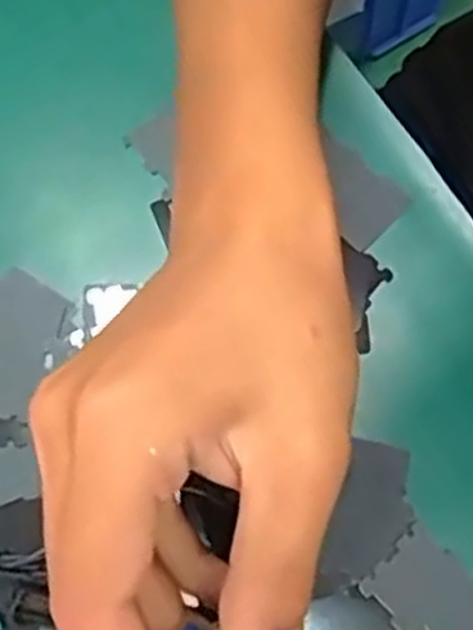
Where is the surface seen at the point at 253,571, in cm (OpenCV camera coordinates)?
(0.5, 6.5, 24.5)

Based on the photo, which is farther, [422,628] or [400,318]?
[400,318]

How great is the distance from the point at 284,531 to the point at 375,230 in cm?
18.3

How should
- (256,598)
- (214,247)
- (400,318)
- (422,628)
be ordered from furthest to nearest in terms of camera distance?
(400,318) → (422,628) → (214,247) → (256,598)

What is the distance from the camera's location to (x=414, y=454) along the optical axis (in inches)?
14.53

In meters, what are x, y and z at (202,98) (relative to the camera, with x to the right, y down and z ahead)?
(-0.012, -0.077, 0.325)

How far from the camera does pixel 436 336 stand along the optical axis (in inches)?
15.07

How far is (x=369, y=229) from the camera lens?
15.60 inches

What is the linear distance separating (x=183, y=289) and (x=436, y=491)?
0.157 m

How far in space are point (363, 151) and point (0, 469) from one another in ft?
0.664

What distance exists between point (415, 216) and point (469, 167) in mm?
146

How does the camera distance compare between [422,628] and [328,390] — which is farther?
[422,628]

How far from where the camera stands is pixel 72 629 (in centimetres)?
22.6

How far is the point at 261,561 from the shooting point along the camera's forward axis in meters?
0.244

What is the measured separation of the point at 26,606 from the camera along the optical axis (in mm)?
339

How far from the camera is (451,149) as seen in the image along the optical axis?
535mm

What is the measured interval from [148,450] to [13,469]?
164 millimetres

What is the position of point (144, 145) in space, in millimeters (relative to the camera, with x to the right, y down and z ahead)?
(-41, -77, 414)

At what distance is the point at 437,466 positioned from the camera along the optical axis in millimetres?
367

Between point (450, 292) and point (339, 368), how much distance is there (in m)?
0.146

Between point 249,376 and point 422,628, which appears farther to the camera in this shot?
point 422,628

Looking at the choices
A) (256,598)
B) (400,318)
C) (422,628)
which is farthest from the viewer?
(400,318)

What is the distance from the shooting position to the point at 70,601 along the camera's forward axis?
22.6cm
